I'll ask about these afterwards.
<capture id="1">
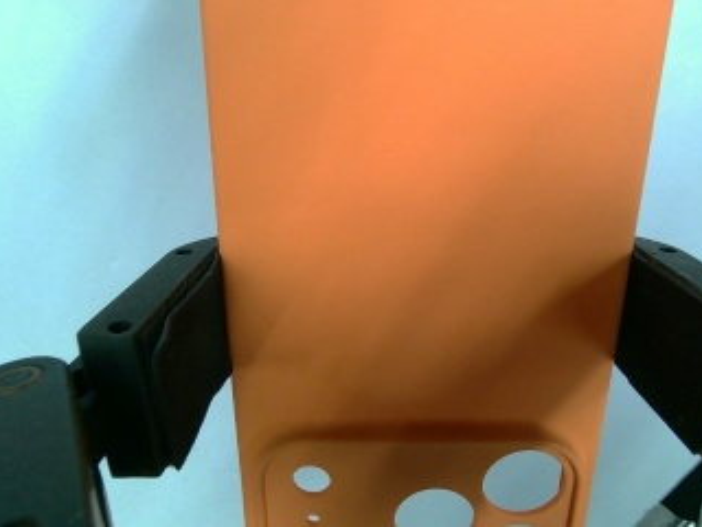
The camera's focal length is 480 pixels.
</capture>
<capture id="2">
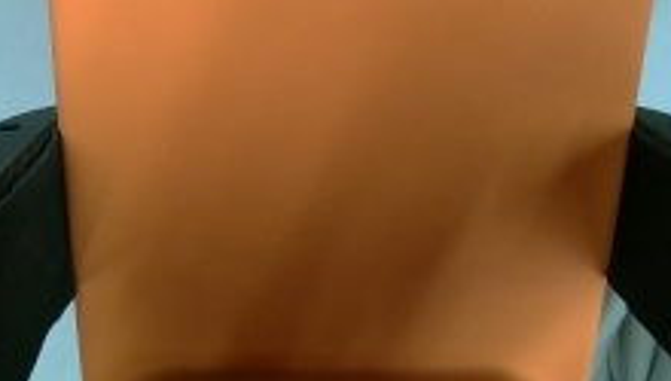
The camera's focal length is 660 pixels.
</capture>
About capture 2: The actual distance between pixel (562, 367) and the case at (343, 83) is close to 4.9 centimetres.
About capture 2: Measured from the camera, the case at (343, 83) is 7.7 centimetres away.
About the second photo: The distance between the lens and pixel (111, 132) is 7.7 centimetres.
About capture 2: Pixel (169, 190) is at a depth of 8.0 centimetres.
